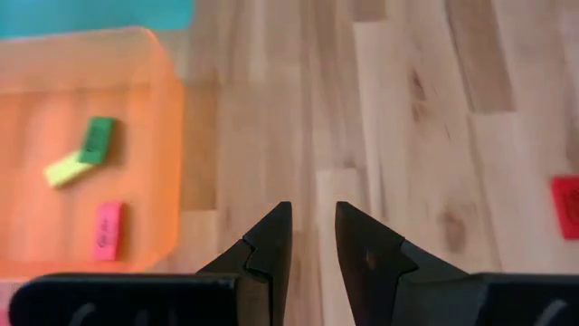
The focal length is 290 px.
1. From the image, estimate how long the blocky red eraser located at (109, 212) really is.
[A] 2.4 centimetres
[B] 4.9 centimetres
B
